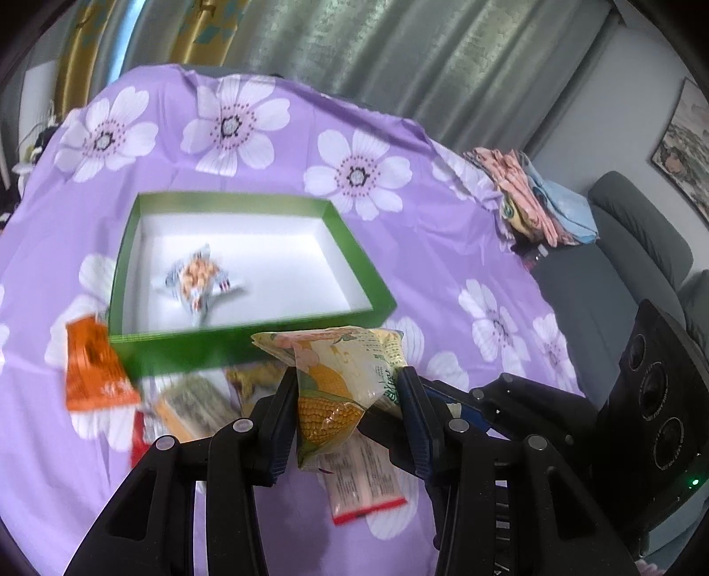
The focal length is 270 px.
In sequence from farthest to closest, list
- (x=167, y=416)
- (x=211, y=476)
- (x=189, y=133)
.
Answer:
(x=189, y=133)
(x=167, y=416)
(x=211, y=476)

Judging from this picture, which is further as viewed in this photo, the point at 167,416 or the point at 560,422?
the point at 167,416

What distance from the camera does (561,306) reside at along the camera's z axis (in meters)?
0.634

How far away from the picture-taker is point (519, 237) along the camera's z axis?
76.0 centimetres

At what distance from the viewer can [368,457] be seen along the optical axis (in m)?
0.220

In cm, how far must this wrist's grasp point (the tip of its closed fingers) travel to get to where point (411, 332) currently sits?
25.9

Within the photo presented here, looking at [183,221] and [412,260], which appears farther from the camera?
[412,260]

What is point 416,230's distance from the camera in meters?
0.587

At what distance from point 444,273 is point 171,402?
493 millimetres

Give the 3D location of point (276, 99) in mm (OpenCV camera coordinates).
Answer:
(-155, -418, 431)

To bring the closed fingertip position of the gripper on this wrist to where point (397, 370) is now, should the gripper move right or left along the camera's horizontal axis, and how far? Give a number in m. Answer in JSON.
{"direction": "right", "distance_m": 0.020}

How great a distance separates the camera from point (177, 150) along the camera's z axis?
1.359 ft

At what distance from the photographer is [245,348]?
22.4 cm

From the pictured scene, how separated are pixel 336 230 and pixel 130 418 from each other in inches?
13.16

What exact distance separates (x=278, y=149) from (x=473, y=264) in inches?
21.04

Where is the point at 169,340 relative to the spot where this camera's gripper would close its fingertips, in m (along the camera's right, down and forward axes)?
(-0.135, -0.007, 0.037)

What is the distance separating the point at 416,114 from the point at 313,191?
763 millimetres

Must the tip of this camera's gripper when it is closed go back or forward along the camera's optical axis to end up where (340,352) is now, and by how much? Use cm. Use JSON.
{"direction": "back", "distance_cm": 1.9}

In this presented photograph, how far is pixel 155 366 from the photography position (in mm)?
184

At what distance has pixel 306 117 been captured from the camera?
470 mm

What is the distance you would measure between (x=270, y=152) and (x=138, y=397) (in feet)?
1.661

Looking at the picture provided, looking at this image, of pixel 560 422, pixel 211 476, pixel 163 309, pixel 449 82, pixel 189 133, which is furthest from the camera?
pixel 449 82

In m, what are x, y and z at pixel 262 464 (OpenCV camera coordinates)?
(-0.026, 0.047, 0.066)

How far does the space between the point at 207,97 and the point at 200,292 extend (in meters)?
0.416

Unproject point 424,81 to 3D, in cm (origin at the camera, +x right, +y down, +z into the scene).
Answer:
(28.3, -87.0, 78.6)

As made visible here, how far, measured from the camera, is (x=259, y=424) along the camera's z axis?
82 mm

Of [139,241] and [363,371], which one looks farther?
[139,241]
